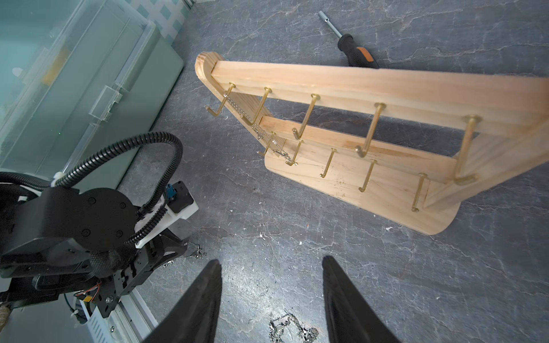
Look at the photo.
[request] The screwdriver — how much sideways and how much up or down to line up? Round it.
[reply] 13 cm to the right, 9 cm up
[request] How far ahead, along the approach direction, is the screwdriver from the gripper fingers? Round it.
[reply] 27 cm
